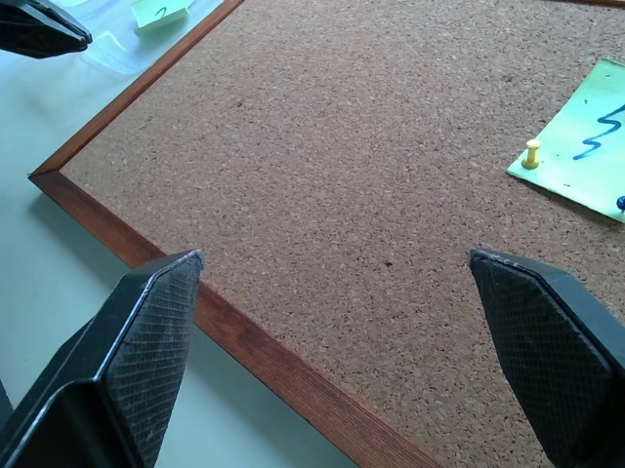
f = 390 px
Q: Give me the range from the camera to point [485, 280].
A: Close to 0.093 metres.
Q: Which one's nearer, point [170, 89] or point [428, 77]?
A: That would be point [428, 77].
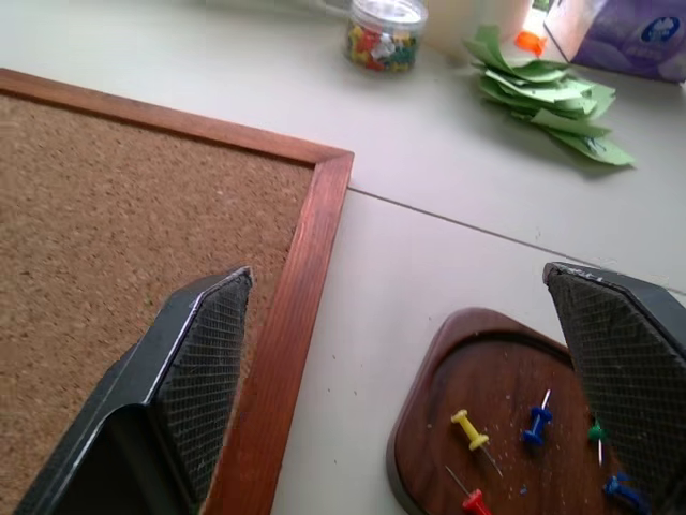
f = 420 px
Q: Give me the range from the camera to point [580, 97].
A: Close to 0.310 metres.
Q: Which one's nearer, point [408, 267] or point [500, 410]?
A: That would be point [500, 410].
